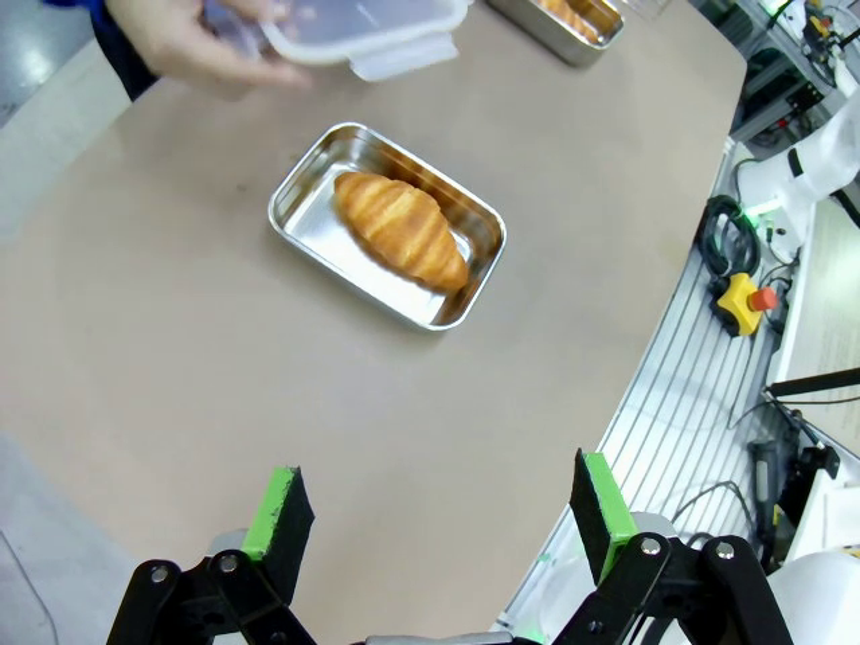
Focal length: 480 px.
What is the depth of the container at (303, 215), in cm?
43.3
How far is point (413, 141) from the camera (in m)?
0.471
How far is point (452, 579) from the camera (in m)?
0.410
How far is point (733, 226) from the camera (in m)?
0.776
